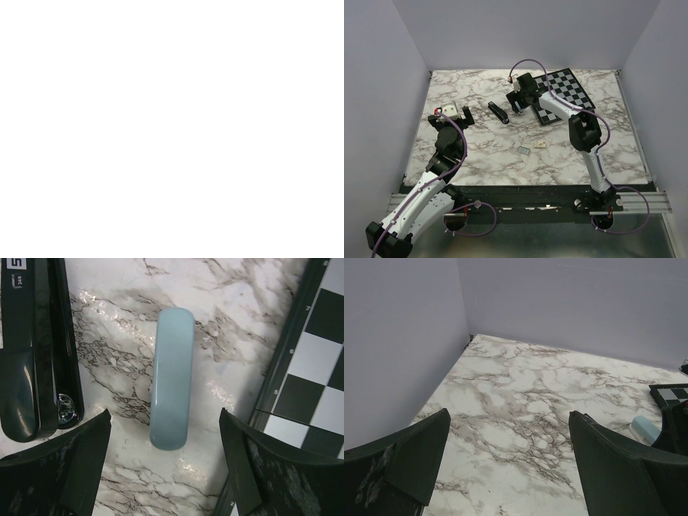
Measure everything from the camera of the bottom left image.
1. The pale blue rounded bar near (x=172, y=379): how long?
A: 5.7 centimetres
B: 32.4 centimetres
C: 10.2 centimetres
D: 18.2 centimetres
C
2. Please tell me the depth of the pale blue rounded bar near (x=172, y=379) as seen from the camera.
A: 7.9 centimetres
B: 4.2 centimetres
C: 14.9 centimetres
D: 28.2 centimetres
C
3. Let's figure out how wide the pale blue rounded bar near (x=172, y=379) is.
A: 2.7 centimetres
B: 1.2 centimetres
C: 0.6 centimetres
A
